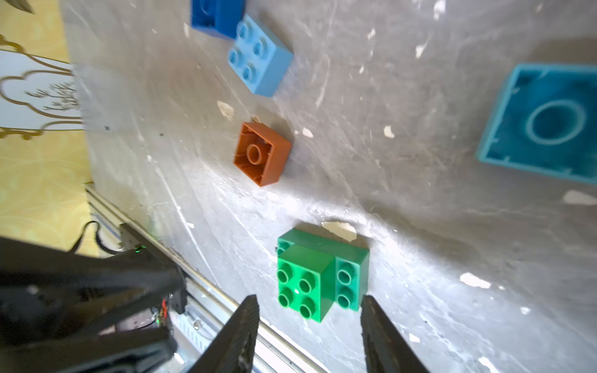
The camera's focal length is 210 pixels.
In the real scene, the surface at x=357, y=116 and the brown brick at x=261, y=155 are separated by 6.7 centimeters, point to point.
A string stretched from the surface at x=216, y=28 to the surface at x=544, y=44 would measure 17.5 centimeters.
From the lens, the brown brick at x=261, y=155 is about 14.5 centimeters away.
A straight line from the surface at x=116, y=75 to the surface at x=439, y=241 would be 41.2 centimeters long.
